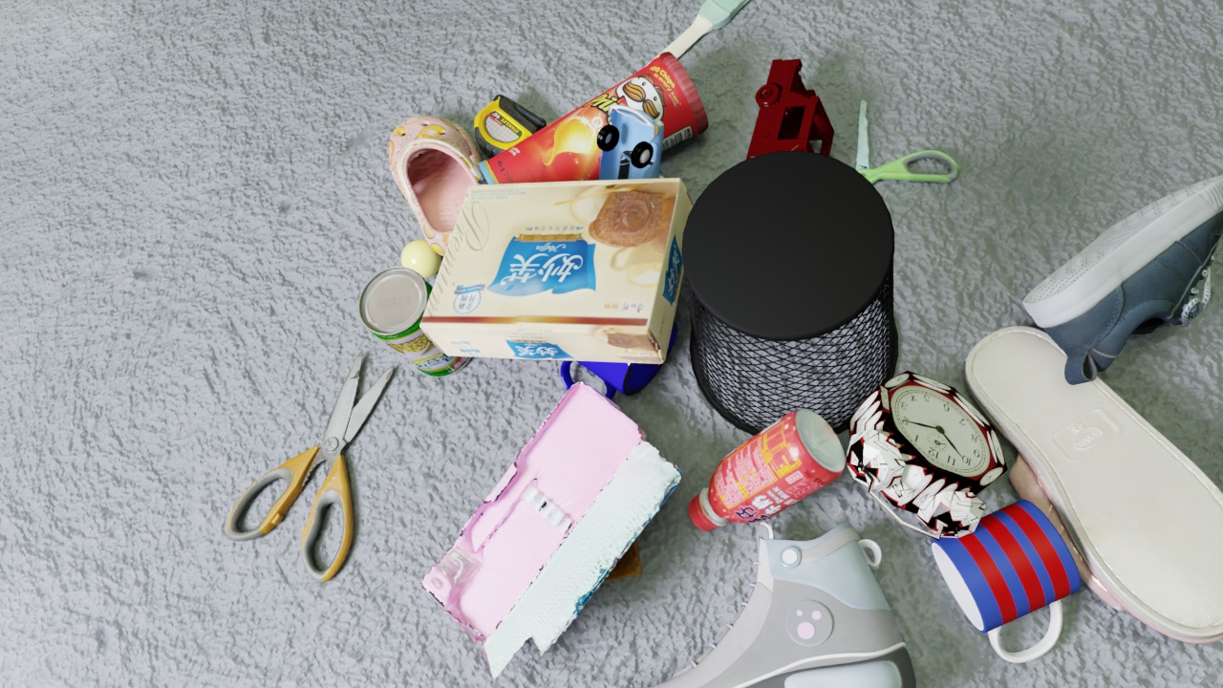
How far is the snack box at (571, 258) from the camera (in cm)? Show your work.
Opposite edges: (439, 270), (683, 270)
Actual size across the line of sight ≈ 20.9 cm
Size in pixels = 683 - 439 = 244 px
Focal length ≈ 880 px
Distance from the camera = focal length · actual size / size in pixels = 880 · 20.9 / 244 = 75.4 cm
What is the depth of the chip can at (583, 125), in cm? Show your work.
Opposite edges: (485, 181), (681, 63)
Actual size across the line of sight ≈ 22.5 cm
Size in pixels = √((681 - 485)² + (181 - 63)²) = 229 px
Distance from the camera = focal length · actual size / size in pixels = 880 · 22.5 / 229 = 86.5 cm
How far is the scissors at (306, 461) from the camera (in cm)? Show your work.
Opposite edges: (394, 365), (303, 560)
Actual size across the line of sight ≈ 20.9 cm
Size in pixels = √((394 - 303)² + (560 - 365)²) = 215 px
Distance from the camera = focal length · actual size / size in pixels = 880 · 20.9 / 215 = 85.5 cm
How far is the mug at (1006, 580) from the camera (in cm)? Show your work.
Opposite edges: (982, 517), (1051, 647)
Actual size across the line of sight ≈ 11.2 cm
Size in pixels = √((1051 - 982)² + (647 - 517)²) = 147 px
Distance from the camera = focal length · actual size / size in pixels = 880 · 11.2 / 147 = 67.0 cm
